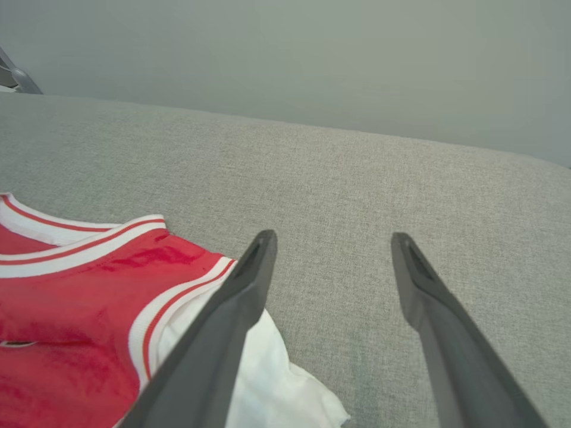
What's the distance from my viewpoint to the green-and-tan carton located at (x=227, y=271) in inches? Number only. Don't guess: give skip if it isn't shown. skip
